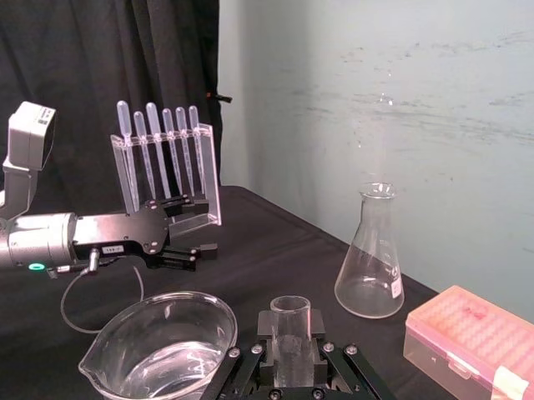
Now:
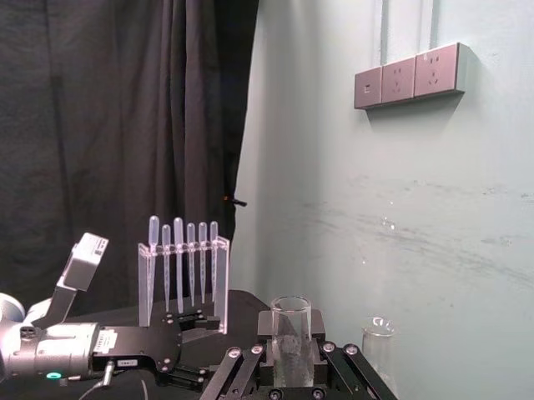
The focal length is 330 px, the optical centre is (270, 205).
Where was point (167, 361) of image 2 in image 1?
[154, 244]
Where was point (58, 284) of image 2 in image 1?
[5, 164]
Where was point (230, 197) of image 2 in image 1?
[213, 92]
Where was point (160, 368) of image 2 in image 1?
[148, 251]
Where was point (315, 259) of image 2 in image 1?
[309, 150]
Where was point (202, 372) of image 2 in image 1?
[193, 251]
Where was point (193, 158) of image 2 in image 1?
[164, 44]
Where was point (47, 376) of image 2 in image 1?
[30, 267]
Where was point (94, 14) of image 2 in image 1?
out of view
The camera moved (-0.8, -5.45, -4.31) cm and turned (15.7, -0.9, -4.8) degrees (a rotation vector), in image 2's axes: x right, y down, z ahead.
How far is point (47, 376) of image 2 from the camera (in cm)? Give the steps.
In image 1: (30, 267)
Lens distortion: small
Corrected for the turn = (30, 267) rotated by (-15.7, 0.9, 4.8) degrees = (9, 344)
Parallax in x = 9 - 47 = -38 px
Pixels from centre = 9 - 270 = -261 px
Depth = (focal length * move right - pixels from centre * move ahead) / parallax = (330 * (-0.8) - (-261) * (-4.31)) / (-38) = (-264 - 1124.91) / (-38) = -1388.91 / (-38) = 36.6 cm
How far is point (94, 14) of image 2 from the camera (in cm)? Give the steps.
In image 1: out of view, so can't triangulate
Depth by eye ≈ 107.8 cm
